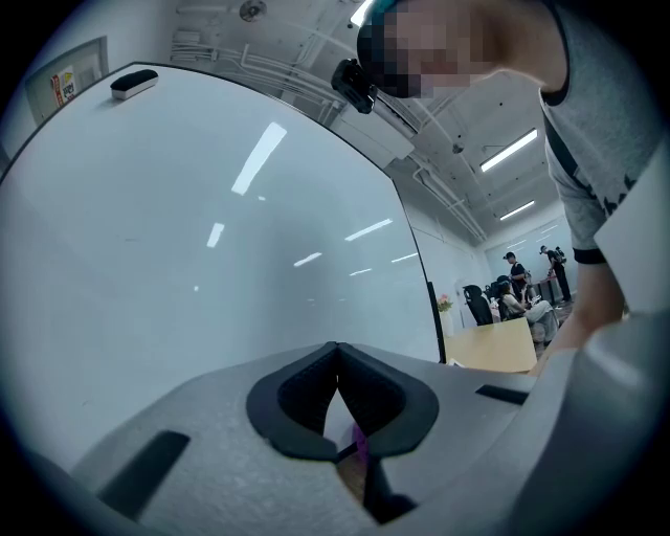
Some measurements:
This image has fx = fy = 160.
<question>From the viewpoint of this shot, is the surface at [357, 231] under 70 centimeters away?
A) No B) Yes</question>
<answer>B)</answer>
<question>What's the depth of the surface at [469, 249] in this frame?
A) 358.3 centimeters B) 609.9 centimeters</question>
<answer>A)</answer>
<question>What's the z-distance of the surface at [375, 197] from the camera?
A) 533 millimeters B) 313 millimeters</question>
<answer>A)</answer>
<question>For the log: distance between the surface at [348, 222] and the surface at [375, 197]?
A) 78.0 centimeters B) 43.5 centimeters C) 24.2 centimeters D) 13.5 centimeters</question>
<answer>C)</answer>
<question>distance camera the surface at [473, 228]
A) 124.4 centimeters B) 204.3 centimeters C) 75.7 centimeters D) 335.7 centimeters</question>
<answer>D)</answer>
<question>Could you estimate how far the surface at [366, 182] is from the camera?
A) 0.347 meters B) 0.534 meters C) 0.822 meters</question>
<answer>B)</answer>
